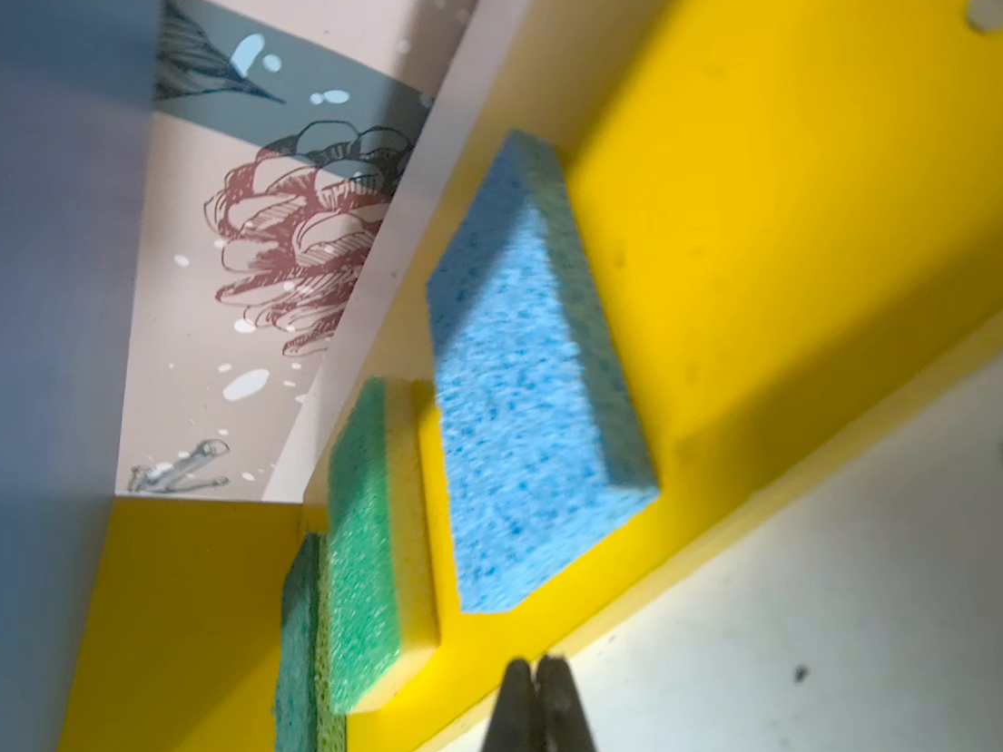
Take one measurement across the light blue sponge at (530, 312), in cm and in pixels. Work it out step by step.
Physical size ~ 12.3 cm
Edges: (510, 135), (561, 570)
Size in pixels = sqrt((561 - 510)**2 + (570 - 135)**2) = 438 px
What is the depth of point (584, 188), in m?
0.180
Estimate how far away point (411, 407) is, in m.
0.268
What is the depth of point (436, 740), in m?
0.216
